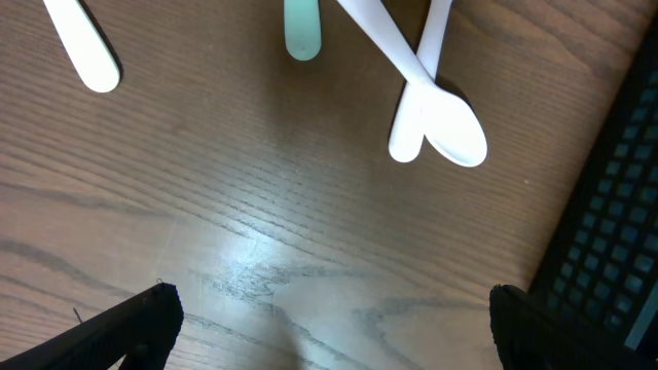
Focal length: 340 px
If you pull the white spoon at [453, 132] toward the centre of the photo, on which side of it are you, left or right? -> left
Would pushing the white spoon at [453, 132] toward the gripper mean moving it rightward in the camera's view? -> no
